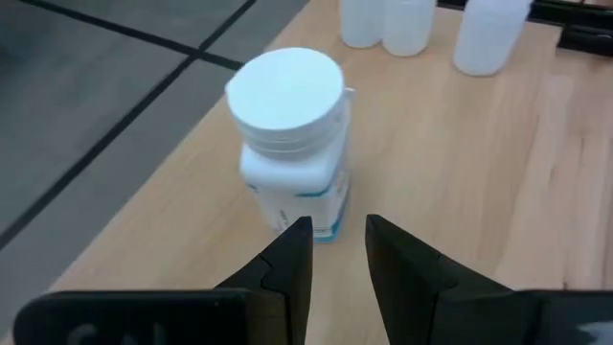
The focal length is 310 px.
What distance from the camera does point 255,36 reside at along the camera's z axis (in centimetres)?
192.2

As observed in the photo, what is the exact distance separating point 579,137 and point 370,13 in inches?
11.20

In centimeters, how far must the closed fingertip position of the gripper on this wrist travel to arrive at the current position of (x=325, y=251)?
4.8

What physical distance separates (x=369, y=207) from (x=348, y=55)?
12.5cm

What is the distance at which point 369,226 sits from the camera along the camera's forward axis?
3.87 inches

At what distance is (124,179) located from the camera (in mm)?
1476

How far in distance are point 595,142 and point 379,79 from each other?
0.283 metres

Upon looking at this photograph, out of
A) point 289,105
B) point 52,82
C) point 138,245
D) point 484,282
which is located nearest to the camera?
point 484,282

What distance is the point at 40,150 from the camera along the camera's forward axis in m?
1.656

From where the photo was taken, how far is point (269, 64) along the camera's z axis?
10.5 centimetres

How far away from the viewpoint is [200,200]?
0.588 ft

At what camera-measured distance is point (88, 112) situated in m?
1.771

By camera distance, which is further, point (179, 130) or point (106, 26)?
point (106, 26)

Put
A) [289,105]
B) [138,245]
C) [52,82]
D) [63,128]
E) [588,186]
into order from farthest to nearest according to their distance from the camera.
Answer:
[52,82] → [63,128] → [588,186] → [138,245] → [289,105]

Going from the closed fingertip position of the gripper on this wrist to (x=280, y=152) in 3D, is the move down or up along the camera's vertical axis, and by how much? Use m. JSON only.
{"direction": "up", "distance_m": 0.027}

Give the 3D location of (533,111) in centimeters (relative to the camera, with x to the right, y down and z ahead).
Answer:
(13.2, -3.8, 18.1)

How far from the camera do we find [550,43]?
209 mm

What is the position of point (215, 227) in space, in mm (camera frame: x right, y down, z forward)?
(-51, 28, 169)

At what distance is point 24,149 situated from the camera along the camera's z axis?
167.6cm

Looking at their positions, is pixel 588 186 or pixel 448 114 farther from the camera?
pixel 588 186

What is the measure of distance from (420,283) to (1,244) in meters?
1.940

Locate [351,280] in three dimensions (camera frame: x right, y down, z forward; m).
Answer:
(0.019, 0.049, 0.145)

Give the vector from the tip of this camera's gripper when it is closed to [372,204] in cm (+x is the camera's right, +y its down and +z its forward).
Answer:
(2.3, -0.4, 5.4)

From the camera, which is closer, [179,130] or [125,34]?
[179,130]

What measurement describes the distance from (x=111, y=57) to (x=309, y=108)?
2.460 m

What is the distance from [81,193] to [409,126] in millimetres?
1725

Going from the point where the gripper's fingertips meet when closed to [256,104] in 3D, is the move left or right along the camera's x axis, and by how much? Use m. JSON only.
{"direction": "left", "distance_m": 0.027}
